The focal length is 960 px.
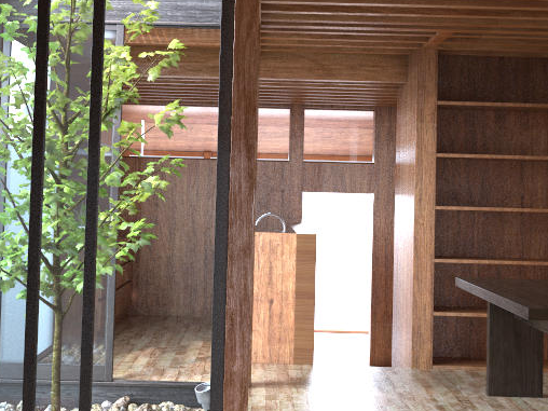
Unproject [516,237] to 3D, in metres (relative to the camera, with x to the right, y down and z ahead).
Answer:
(1.83, 0.24, 7.31)

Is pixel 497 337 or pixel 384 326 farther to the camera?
pixel 384 326

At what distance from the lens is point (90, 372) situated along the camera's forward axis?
404 centimetres

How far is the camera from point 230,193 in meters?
3.97

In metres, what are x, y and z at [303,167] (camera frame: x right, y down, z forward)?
(0.29, -0.37, 9.41)

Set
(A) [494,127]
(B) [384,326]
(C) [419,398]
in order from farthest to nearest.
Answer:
1. (B) [384,326]
2. (A) [494,127]
3. (C) [419,398]

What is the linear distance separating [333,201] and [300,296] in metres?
4.78

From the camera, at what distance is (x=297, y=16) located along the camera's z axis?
5.87m

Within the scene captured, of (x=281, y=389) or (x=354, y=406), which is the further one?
(x=281, y=389)

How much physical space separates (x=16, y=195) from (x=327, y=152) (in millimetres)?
5725

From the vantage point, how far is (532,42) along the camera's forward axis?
6.59 meters

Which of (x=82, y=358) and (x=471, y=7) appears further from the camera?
(x=471, y=7)

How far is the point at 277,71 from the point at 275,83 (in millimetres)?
509

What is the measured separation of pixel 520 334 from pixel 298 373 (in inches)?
59.4

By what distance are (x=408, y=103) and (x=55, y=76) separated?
379cm

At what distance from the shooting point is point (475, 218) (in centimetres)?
731

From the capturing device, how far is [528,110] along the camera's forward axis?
23.6 ft

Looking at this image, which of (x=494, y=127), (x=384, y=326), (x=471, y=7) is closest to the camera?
(x=471, y=7)

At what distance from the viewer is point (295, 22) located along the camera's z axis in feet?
19.9

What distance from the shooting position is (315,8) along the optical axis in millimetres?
5594

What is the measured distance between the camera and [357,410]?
18.1ft

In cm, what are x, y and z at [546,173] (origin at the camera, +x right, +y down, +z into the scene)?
(207, -25, 731)

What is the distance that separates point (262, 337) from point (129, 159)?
3.12 m
